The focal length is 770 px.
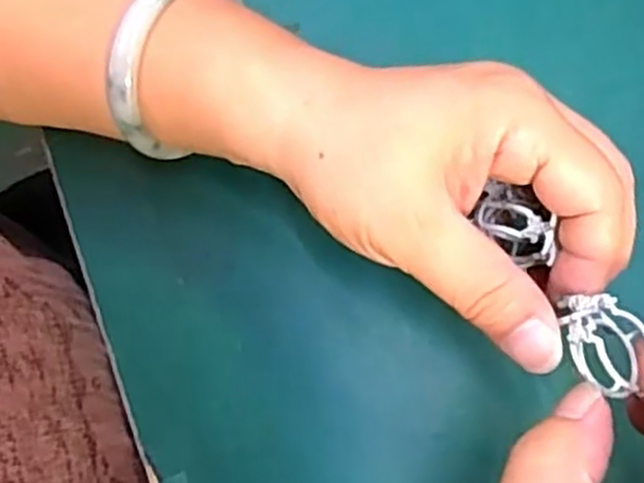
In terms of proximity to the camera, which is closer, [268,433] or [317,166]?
[317,166]

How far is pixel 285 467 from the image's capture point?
28.7 cm

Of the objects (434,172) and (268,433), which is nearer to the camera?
(434,172)

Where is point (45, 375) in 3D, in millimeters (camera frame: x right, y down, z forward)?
(-81, 38, 234)

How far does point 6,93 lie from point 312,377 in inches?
5.89

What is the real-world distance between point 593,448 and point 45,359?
0.513ft

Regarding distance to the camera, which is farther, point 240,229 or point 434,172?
point 240,229

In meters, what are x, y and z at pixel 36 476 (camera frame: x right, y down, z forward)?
(-0.074, 0.061, 0.212)

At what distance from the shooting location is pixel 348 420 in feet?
0.947

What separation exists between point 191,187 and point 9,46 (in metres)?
0.084

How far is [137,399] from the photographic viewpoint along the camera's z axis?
292mm

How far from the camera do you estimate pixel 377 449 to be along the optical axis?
0.286m

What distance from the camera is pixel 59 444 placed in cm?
22.7

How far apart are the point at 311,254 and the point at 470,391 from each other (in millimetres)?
76

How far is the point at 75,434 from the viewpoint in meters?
0.239

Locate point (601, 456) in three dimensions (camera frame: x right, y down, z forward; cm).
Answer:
(7.2, 5.4, 20.4)

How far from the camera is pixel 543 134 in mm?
214

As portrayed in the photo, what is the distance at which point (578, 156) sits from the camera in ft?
0.701

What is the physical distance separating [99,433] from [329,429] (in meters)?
0.080

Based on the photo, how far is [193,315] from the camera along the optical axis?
29.6 centimetres
